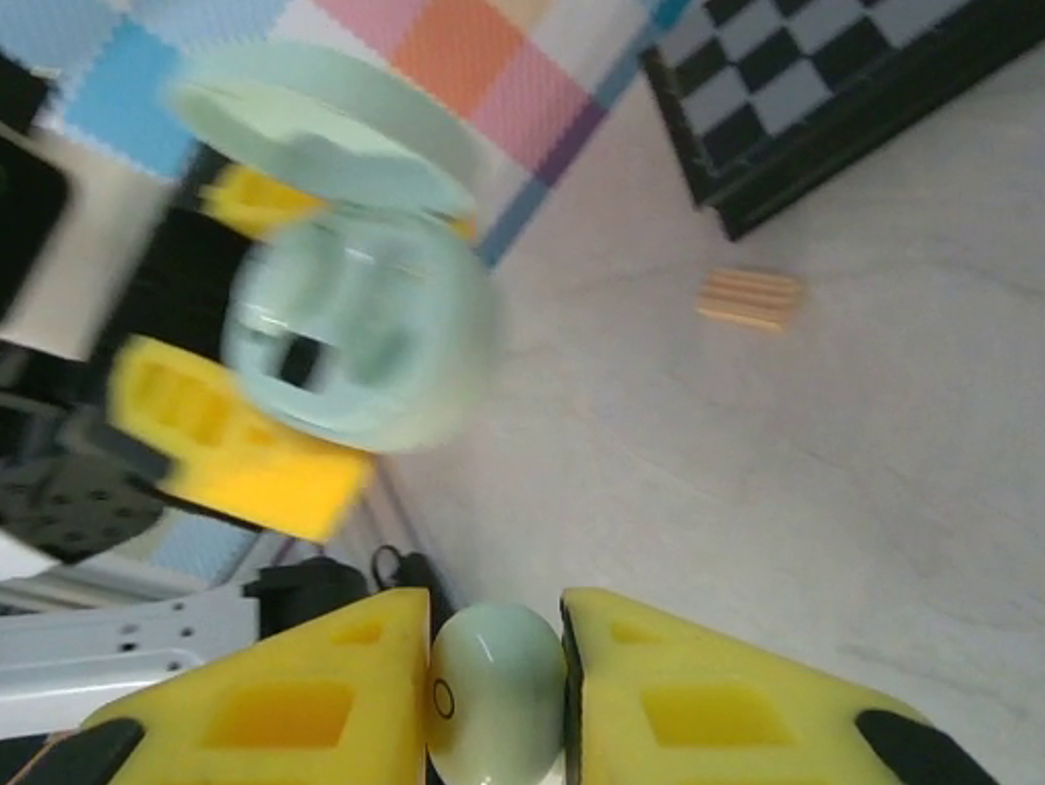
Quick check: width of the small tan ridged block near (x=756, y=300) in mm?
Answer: 30 mm
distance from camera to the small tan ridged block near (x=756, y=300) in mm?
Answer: 477 mm
